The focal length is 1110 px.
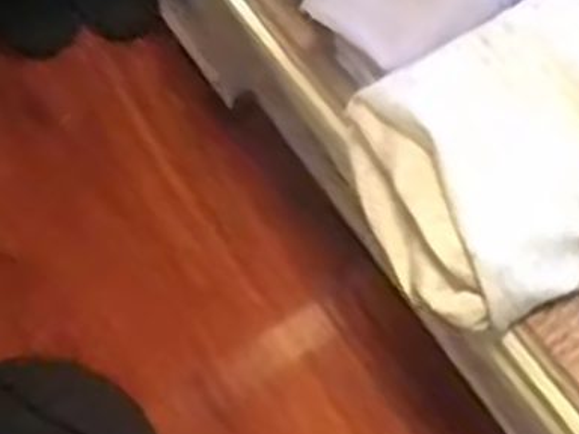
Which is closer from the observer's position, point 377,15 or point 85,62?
point 377,15

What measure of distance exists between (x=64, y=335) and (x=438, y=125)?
3.376 feet

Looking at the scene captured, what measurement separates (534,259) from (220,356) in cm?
104.4

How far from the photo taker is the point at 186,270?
1674mm

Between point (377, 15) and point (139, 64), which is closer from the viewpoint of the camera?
point (377, 15)

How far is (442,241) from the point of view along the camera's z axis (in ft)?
2.33

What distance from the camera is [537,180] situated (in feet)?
2.39

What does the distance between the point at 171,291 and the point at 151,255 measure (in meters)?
0.06

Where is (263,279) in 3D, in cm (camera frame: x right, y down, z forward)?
(-3.4, 9.1, 167.4)

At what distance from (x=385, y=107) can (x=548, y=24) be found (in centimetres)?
13.3

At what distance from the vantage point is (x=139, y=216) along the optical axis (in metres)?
1.65

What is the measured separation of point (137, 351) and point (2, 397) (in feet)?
1.29

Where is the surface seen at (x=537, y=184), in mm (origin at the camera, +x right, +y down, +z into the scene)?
(165, -21, 726)

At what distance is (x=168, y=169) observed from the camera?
1624mm

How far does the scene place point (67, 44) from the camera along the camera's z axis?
154.3cm

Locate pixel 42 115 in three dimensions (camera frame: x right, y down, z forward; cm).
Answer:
(-31.9, -13.7, 157.6)

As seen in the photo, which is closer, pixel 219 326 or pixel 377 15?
pixel 377 15

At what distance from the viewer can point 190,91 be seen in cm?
159.2

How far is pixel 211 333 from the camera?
1701 mm

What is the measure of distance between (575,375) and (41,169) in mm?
1043

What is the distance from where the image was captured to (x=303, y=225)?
163.5 cm
